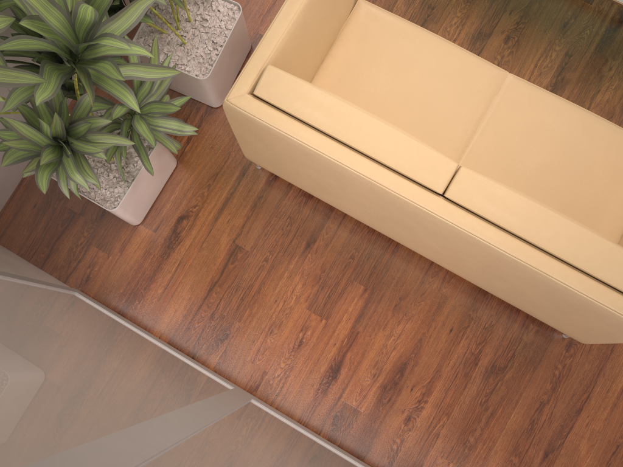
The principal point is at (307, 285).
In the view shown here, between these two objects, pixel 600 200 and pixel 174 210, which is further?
pixel 174 210

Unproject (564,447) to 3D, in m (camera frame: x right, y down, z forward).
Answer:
(1.22, 0.77, 2.56)

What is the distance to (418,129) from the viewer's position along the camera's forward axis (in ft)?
7.74

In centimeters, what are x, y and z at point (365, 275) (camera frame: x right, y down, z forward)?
(29, -5, 271)

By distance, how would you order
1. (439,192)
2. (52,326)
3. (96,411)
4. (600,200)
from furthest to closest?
1. (600,200)
2. (439,192)
3. (52,326)
4. (96,411)

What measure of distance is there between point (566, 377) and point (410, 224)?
3.85 ft

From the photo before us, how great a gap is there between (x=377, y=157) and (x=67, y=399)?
129 centimetres

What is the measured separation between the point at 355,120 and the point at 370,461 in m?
1.60

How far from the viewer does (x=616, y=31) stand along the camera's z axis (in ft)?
9.16

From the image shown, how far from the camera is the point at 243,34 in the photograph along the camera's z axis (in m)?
2.71

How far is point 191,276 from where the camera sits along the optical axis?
2756 millimetres

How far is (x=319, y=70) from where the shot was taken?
8.00 feet

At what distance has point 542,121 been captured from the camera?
232 cm

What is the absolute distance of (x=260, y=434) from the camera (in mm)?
1969

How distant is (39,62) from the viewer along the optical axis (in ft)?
6.89

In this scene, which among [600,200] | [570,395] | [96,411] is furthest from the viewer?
[570,395]

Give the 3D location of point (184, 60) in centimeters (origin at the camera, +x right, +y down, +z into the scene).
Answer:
(-60, -109, 259)

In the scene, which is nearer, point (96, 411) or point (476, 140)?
point (96, 411)

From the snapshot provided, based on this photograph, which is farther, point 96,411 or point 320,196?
point 320,196

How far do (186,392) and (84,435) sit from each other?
0.87m

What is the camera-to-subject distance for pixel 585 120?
7.57 feet

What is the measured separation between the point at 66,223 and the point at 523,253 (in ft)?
7.36

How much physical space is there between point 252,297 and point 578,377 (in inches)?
64.6
